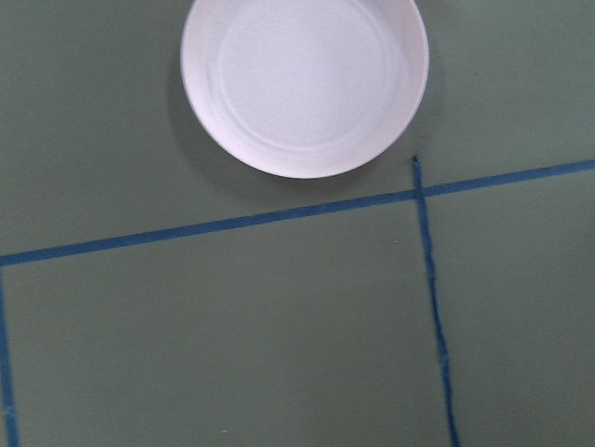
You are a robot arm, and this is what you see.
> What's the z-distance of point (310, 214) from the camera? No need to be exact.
43cm
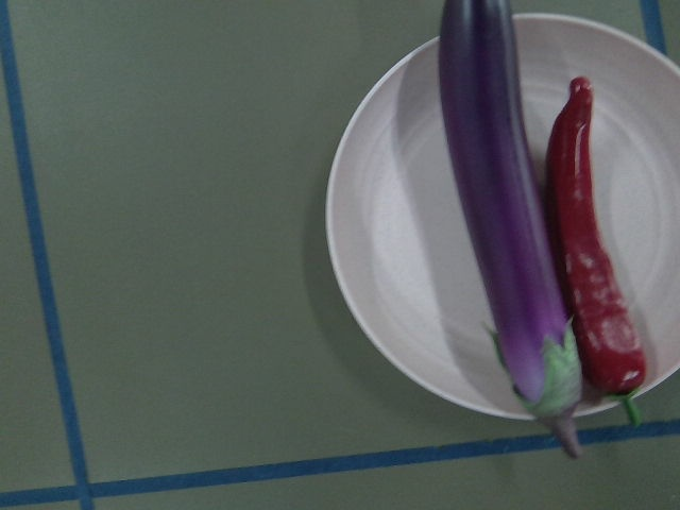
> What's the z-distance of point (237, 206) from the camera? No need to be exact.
32cm
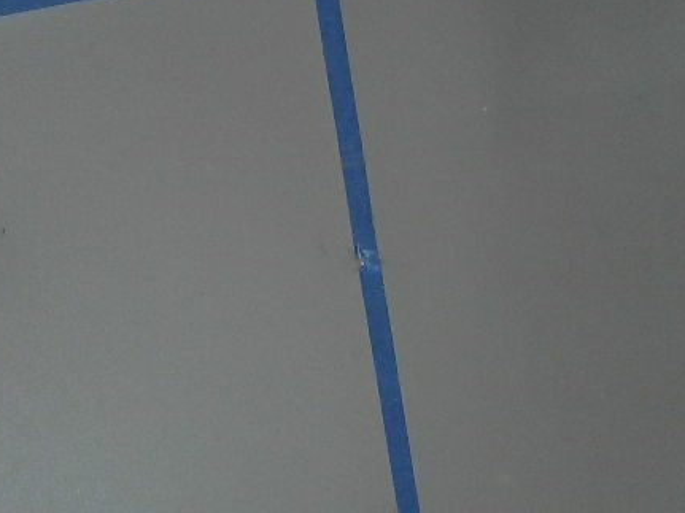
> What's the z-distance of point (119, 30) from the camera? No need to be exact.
32cm
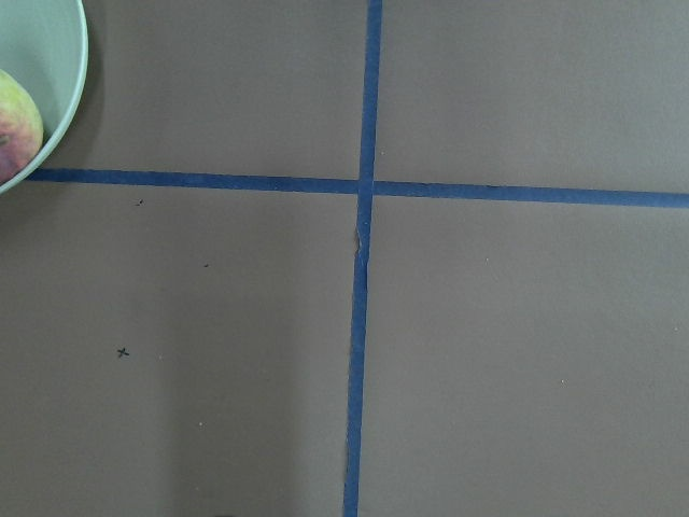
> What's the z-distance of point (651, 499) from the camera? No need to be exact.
35cm
